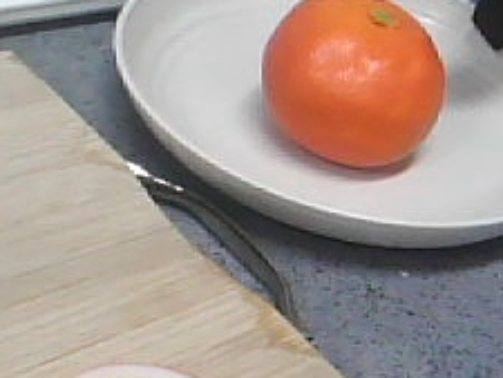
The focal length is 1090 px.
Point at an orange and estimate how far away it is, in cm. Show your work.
Location: (354, 79)
Opposite edges: (271, 37), (437, 120)
Size in the image = √((437 - 271)² + (120 - 37)²) = 186 px
Physical size ≈ 7.0 cm
Depth = focal length × physical size / size in the image = 1090 × 7.0 / 186 = 41.0 cm
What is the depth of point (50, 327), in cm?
31.4
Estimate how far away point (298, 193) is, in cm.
41.6
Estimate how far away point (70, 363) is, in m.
0.306
